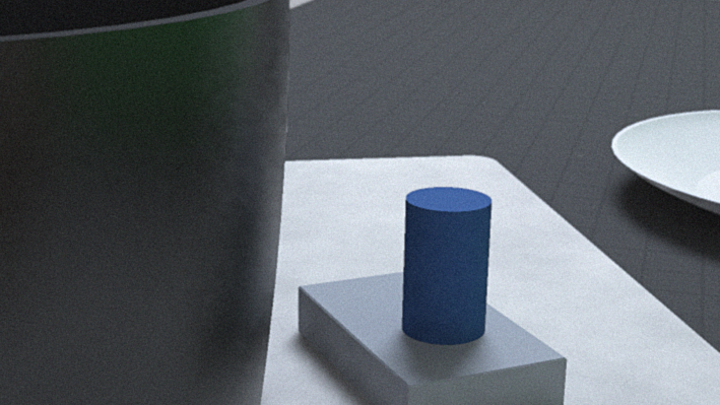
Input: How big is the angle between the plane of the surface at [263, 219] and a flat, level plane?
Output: About 86 degrees.
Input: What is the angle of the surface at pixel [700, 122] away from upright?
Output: About 58 degrees.
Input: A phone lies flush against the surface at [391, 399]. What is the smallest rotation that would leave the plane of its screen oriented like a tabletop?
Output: About 90 degrees.
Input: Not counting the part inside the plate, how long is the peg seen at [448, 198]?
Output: About 1.6 in.
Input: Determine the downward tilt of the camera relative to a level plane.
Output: About 17 degrees.
